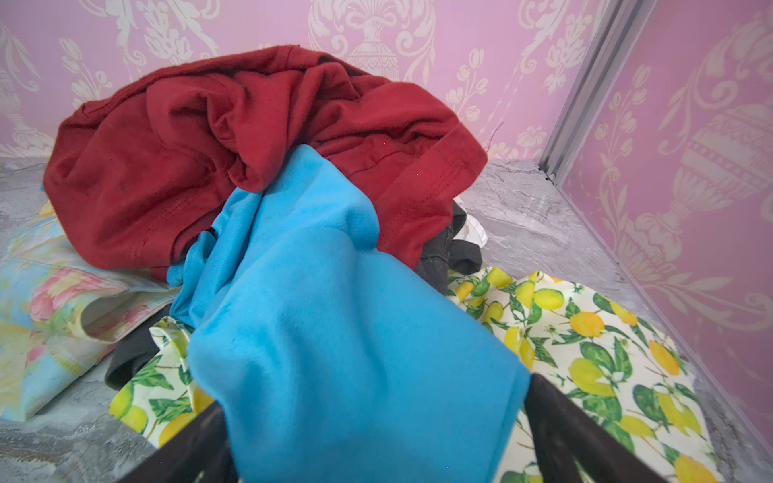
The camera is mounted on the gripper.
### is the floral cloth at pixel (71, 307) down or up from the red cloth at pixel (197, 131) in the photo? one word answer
Down

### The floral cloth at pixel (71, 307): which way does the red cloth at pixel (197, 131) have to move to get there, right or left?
Left

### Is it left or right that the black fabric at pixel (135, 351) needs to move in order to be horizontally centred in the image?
Right

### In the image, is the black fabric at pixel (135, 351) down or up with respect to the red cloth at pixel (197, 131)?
Down

